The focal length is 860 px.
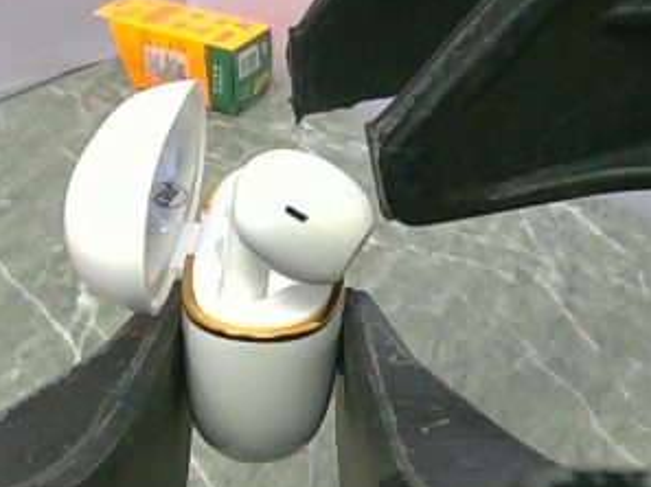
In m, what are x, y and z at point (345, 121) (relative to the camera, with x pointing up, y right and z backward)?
(0.116, 0.018, -0.815)

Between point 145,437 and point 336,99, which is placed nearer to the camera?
point 145,437

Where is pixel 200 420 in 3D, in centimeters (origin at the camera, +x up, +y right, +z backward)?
(-2.6, -1.8, -12.7)

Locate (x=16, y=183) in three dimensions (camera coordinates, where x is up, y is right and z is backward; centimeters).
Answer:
(4.9, -25.0, -68.5)

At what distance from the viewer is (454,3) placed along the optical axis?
14.7 centimetres

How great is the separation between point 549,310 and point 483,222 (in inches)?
4.39

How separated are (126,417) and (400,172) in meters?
0.043

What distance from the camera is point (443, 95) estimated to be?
101 mm

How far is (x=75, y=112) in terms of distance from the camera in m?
0.792

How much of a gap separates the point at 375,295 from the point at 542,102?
1.654 feet

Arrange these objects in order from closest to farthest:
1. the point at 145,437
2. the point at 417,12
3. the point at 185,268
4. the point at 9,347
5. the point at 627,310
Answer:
the point at 145,437 < the point at 185,268 < the point at 417,12 < the point at 9,347 < the point at 627,310

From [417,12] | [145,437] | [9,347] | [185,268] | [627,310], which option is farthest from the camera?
[627,310]

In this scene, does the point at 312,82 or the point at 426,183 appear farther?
the point at 312,82

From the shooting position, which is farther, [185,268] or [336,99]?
[336,99]

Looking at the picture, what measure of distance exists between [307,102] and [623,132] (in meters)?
0.058

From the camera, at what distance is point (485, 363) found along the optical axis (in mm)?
558

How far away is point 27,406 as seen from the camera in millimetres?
93

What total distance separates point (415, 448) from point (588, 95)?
0.050 meters

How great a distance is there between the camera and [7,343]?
0.536 meters

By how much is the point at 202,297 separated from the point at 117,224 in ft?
0.049

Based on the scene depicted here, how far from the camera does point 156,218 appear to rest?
0.399ft

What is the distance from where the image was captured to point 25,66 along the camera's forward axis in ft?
2.737

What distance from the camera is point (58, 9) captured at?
2.745ft
